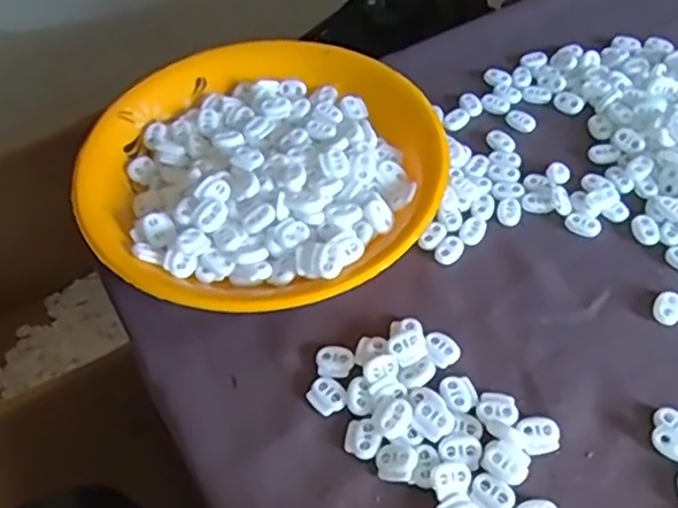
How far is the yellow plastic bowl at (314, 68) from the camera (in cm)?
46.7
